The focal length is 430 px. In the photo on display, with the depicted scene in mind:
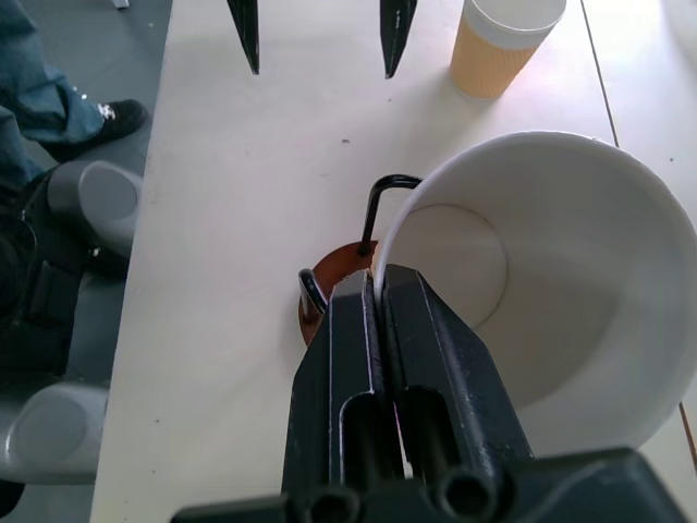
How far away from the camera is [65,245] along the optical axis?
1.367ft

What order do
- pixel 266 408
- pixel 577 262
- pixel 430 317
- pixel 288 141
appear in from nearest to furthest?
pixel 430 317 → pixel 577 262 → pixel 266 408 → pixel 288 141

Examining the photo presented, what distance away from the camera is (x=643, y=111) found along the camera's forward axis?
0.399 meters

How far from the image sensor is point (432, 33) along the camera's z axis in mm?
404

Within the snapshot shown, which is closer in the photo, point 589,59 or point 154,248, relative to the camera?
point 154,248

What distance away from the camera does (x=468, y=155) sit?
91 millimetres

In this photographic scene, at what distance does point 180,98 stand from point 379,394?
349 millimetres

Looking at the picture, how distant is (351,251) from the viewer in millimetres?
314

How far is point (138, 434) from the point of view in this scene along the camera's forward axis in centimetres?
26.0

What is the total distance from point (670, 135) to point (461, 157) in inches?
16.46

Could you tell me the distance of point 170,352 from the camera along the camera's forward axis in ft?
0.913

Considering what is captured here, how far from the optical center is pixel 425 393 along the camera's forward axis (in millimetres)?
60

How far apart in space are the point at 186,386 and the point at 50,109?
0.860m

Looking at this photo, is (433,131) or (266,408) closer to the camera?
(266,408)

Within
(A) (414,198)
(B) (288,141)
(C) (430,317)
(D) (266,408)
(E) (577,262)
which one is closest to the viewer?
(C) (430,317)

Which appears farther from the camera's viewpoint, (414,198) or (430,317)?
(414,198)

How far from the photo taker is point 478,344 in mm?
68

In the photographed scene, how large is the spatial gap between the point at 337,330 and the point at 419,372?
0.053ft

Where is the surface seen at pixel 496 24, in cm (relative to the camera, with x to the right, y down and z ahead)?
(10.7, -16.6, 29.9)

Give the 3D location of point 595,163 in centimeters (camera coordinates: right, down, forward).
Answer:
(5.2, -2.0, 8.8)

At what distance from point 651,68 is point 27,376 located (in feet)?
2.174

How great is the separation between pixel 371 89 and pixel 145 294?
0.248 metres

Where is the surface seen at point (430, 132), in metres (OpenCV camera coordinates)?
(0.074, -0.109, 0.365)
